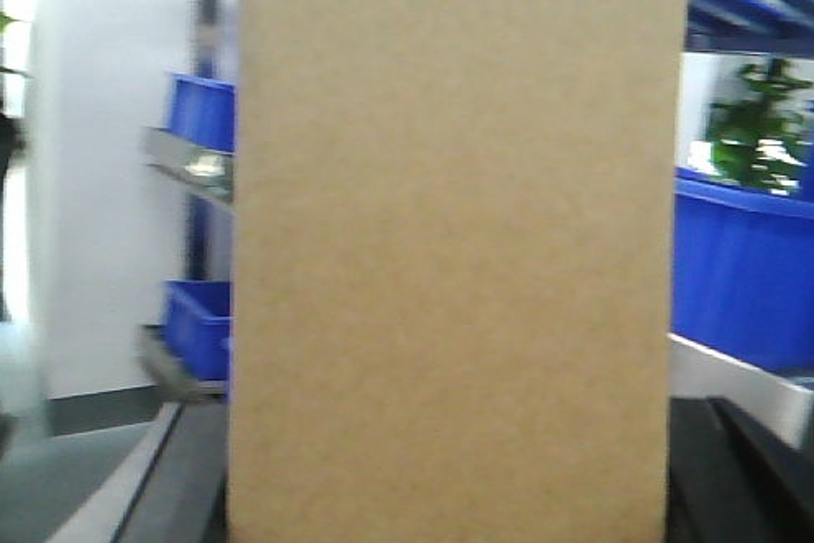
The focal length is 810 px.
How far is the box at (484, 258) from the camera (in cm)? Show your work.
Physical span: about 4.6 cm
Edge pixels: (236, 256), (671, 261)
Apparent span = sqrt((671 - 236)^2 + (261 - 256)^2) = 435 px
Depth = focal length * physical span / apparent span = 810 * 4.6 / 435 = 8.6 cm
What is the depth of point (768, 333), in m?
0.817
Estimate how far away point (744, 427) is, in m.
0.096
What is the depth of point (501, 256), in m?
0.084
